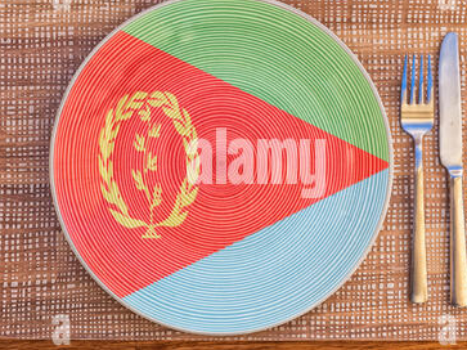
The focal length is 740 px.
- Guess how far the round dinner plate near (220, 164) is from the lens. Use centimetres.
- 60.1 centimeters
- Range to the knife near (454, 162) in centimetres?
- 59.7 centimeters
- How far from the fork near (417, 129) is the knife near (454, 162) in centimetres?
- 4.0 centimeters
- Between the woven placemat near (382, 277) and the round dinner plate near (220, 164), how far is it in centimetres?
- 16.0 centimeters
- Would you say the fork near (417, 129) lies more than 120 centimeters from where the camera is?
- no
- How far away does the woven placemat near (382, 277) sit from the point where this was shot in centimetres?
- 60.2 centimeters
